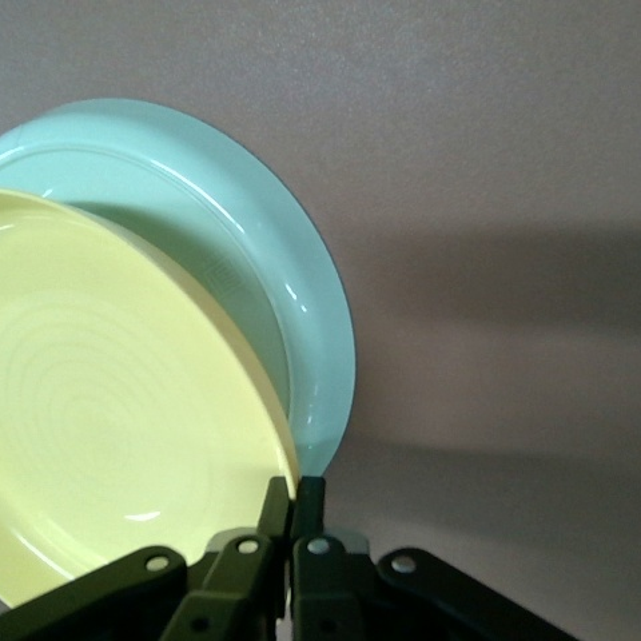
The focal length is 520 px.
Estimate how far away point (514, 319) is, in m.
0.166
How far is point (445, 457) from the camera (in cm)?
18.8
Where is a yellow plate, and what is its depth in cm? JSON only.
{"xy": [79, 402], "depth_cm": 18.8}
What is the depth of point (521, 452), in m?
0.179
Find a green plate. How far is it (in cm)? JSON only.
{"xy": [237, 255], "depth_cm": 17.1}
